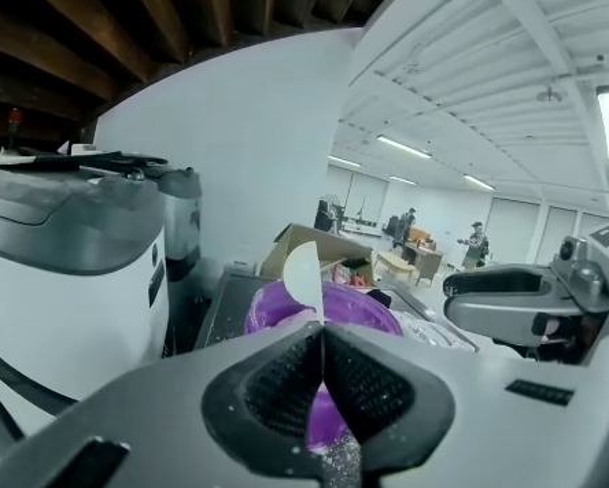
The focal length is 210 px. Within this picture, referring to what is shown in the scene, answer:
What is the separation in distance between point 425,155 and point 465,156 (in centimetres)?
84.8

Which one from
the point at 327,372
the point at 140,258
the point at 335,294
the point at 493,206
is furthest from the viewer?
the point at 493,206

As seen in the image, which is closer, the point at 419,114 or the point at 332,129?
the point at 332,129

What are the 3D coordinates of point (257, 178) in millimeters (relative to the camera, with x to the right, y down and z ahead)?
(-324, -435, 1346)

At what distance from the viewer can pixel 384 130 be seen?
10.719 feet

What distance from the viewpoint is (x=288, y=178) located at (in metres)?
1.42

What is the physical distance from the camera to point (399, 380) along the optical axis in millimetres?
57

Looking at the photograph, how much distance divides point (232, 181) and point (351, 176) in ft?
13.10

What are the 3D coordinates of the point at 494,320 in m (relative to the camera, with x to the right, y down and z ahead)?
(0.136, 0.060, 0.115)

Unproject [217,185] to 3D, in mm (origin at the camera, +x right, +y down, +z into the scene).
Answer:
(-579, -374, 1290)

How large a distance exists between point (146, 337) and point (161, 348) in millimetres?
131

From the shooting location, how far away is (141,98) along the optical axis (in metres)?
0.99

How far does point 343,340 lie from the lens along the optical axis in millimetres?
96

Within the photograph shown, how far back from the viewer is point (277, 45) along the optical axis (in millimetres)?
1039

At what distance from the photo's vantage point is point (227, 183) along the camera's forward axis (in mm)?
1302

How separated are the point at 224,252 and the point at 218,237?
0.382 feet

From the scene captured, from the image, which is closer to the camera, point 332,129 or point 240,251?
point 240,251

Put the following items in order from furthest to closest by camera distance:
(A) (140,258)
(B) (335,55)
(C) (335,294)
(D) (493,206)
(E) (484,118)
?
(D) (493,206) > (E) (484,118) > (B) (335,55) > (A) (140,258) > (C) (335,294)

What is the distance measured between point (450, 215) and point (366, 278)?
497.2 centimetres

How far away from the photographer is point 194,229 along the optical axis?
106.5 cm

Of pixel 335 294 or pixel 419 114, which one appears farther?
pixel 419 114

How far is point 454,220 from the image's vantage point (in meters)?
4.59

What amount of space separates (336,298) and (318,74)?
5.076 ft
